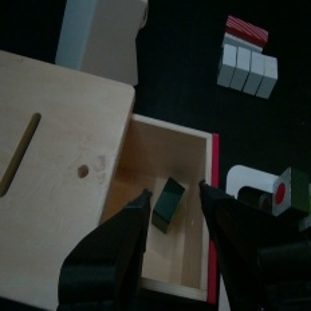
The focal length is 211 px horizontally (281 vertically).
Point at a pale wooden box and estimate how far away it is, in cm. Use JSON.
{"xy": [67, 138], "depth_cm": 16.7}
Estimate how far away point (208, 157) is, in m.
0.190
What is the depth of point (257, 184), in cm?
25.6
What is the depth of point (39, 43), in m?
0.352
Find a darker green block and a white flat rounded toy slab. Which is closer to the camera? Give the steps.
Darker green block: pixel (166, 205), depth ≈ 22.3 cm
White flat rounded toy slab: pixel (243, 179), depth ≈ 25.7 cm
Depths: 22.3 < 25.7
Closer: darker green block
